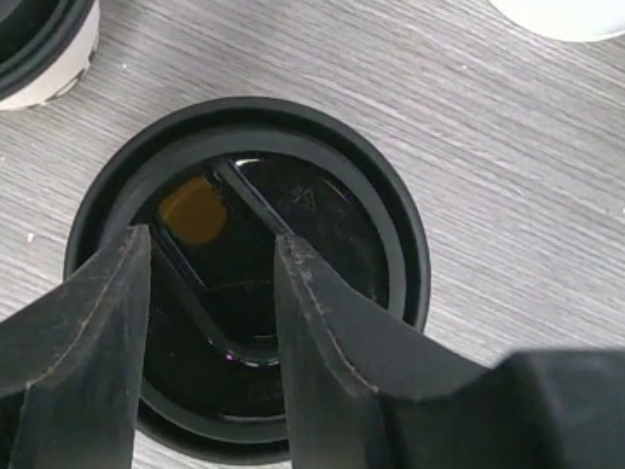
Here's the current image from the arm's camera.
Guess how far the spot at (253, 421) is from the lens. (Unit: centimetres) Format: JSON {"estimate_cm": 16.0}
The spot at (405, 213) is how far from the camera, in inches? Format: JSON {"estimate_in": 6.6}
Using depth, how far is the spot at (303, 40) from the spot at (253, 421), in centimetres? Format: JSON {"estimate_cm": 16.9}
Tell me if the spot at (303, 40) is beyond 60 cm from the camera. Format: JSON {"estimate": false}
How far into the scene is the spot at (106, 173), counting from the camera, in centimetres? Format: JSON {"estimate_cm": 15.5}
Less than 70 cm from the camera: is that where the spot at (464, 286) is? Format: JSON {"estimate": true}
